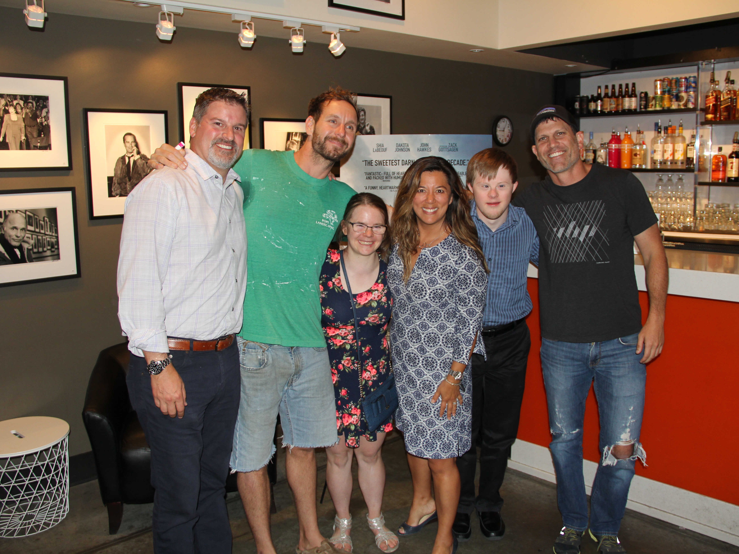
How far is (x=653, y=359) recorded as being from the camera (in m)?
2.49

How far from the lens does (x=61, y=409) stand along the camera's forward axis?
3481 mm

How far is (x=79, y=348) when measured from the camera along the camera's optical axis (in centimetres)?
351

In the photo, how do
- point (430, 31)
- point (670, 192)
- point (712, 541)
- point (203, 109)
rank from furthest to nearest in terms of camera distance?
1. point (670, 192)
2. point (430, 31)
3. point (712, 541)
4. point (203, 109)

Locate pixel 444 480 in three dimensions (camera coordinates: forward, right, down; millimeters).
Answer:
(2374, 311, 841)

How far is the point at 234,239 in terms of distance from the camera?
82.6 inches

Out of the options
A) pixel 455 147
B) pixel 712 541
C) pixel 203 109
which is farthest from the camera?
pixel 455 147

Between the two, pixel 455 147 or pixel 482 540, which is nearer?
pixel 482 540

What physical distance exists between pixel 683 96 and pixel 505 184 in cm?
432

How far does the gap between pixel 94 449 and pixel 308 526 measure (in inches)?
43.9

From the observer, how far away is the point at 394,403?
8.03 feet

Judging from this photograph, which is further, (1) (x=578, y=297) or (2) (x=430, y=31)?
(2) (x=430, y=31)

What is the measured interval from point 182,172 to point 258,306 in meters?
0.58

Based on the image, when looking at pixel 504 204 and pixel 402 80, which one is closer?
pixel 504 204

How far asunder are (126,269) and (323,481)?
1984 mm

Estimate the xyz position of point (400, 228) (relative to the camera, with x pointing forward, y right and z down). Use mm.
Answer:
(2417, 132, -205)

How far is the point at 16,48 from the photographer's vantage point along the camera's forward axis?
3.11 meters

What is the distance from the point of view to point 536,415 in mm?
3280

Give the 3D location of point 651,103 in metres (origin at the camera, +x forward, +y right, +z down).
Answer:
(5.85, 2.91, -1.79)

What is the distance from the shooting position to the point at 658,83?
579cm

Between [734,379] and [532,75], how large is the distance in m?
4.45

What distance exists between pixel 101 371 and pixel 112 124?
4.74 ft

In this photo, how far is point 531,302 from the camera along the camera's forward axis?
2855mm
